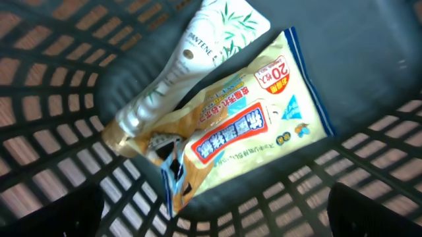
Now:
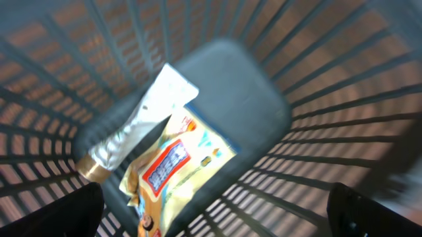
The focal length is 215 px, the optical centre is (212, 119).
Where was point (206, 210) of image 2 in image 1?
[263, 193]
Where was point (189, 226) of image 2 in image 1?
[239, 211]
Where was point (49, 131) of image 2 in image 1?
[53, 83]
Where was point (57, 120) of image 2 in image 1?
[61, 68]
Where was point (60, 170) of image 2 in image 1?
[77, 134]
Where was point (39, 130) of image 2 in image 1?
[34, 84]
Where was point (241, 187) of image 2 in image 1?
[321, 181]
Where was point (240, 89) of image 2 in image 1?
[341, 19]
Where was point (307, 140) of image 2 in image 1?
out of view
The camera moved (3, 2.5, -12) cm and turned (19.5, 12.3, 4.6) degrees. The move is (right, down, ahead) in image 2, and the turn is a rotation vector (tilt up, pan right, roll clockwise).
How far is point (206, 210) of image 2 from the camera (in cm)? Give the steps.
In image 1: (263, 193)
Lens distortion: small
Corrected for the turn = (263, 193) rotated by (-19.5, -12.3, -4.6) degrees = (231, 282)
Shift in y = 282 − 210 = 72 px
Pixels from centre = 282 − 119 = 163 px
Depth = (focal length × move down − pixels from centre × move ahead) ÷ shift = (215 × 2.5 − 163 × (-12)) ÷ 72 = (537.5 − (-1956)) ÷ 72 = 2493.5 ÷ 72 = 34.6 cm
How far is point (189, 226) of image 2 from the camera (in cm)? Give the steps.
In image 1: (239, 211)
Lens distortion: small
Corrected for the turn = (239, 211) rotated by (-19.5, -12.3, -4.6) degrees = (206, 314)
Shift in y = 314 − 226 = 88 px
Pixels from centre = 314 − 119 = 195 px
Depth = (focal length × move down − pixels from centre × move ahead) ÷ shift = (215 × 2.5 − 195 × (-12)) ÷ 88 = (537.5 − (-2340)) ÷ 88 = 2877.5 ÷ 88 = 32.7 cm
